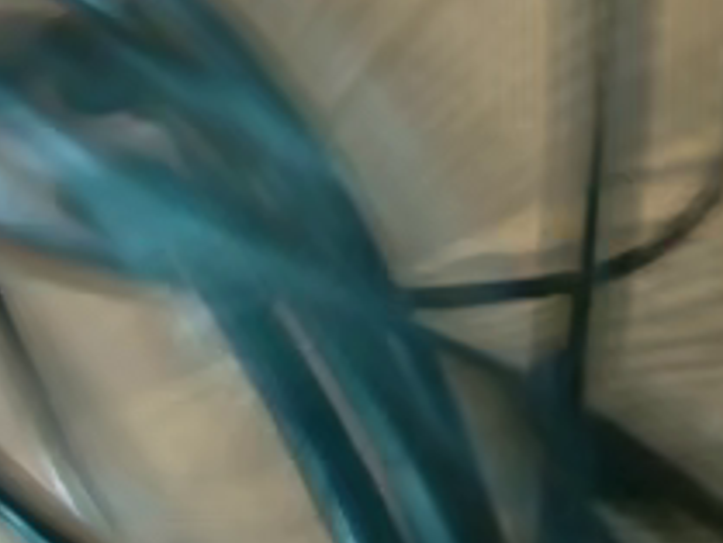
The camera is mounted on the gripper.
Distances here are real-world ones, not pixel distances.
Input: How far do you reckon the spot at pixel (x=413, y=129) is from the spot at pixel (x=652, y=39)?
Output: 115 millimeters.
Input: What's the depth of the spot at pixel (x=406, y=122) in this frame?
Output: 371 millimeters.
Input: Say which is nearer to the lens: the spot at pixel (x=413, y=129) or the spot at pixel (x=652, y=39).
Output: The spot at pixel (x=652, y=39).
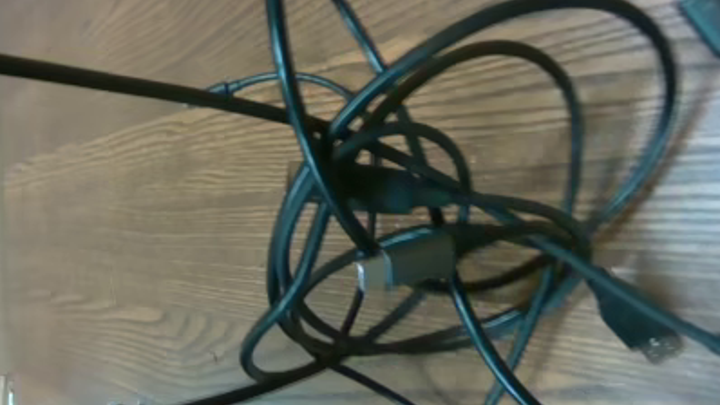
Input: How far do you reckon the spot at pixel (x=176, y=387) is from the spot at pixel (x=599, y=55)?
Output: 399 millimeters.
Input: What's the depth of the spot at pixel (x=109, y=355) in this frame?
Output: 562 millimeters.
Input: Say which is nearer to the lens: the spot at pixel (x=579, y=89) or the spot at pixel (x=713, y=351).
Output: The spot at pixel (x=713, y=351).
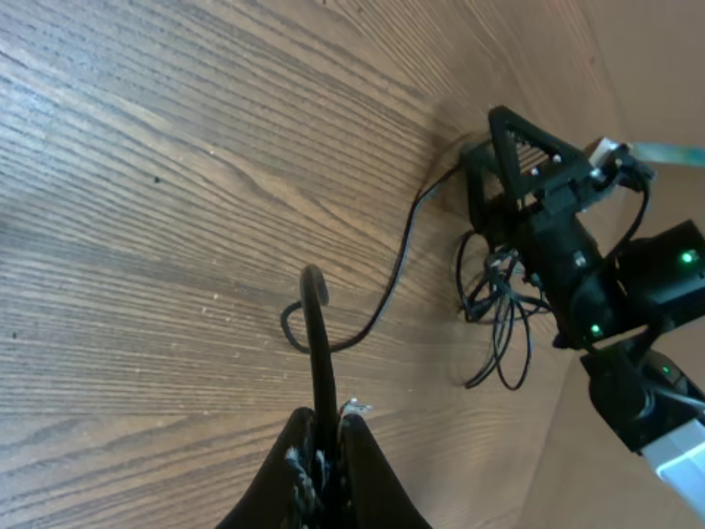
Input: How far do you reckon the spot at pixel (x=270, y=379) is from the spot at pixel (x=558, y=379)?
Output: 782 millimeters.
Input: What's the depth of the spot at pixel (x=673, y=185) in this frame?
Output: 969 millimeters.
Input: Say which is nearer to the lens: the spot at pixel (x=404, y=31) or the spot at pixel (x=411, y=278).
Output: The spot at pixel (x=404, y=31).
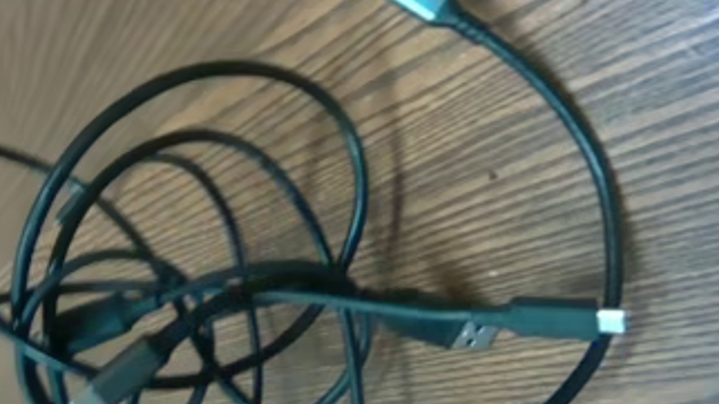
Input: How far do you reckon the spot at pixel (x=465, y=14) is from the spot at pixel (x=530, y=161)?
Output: 50 millimeters.
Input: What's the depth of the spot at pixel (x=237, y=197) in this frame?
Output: 331 millimeters.
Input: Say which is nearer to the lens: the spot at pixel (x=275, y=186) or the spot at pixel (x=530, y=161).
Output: The spot at pixel (x=530, y=161).
